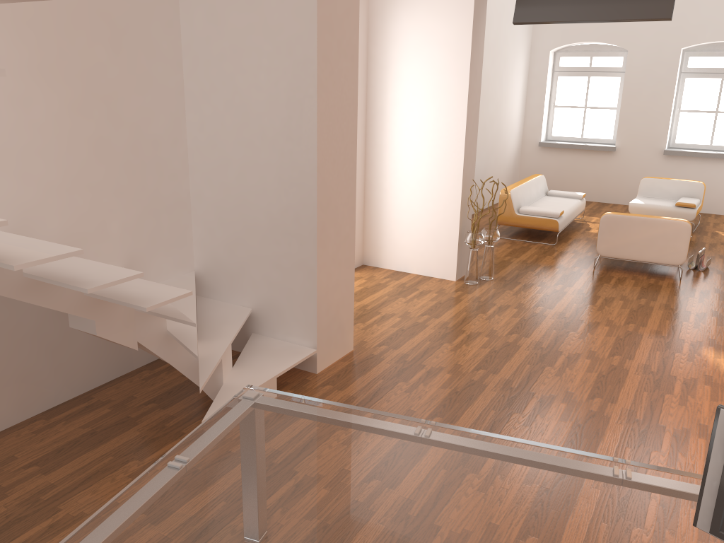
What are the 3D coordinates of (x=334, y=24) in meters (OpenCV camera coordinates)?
(-0.17, -1.54, 3.91)

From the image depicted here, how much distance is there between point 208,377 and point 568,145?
9470 mm

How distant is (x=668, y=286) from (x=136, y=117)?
5.41 metres

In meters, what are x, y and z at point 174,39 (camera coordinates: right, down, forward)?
(-1.27, -1.57, 4.25)

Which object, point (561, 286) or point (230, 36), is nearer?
point (230, 36)

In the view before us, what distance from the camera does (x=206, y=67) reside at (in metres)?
4.25

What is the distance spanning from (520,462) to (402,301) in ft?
12.6

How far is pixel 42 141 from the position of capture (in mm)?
3552

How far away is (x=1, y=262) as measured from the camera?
7.85 ft

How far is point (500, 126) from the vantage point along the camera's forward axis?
10522mm

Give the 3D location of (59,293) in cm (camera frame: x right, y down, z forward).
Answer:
(-147, 11, 305)

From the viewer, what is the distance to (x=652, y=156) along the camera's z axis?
35.2ft

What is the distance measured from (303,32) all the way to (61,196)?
5.74 ft

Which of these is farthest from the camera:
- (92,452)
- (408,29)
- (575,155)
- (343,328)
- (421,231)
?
(575,155)

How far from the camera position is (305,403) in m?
2.48

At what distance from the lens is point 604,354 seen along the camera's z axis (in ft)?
15.9

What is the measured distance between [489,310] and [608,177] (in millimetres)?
6616

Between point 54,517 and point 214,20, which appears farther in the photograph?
point 214,20

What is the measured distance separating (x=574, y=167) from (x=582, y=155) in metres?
0.25

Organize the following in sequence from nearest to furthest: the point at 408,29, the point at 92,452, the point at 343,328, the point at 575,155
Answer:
the point at 92,452, the point at 343,328, the point at 408,29, the point at 575,155

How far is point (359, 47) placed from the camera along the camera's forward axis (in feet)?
20.7

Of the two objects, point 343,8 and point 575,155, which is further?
point 575,155

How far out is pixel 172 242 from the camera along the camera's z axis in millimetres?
4534
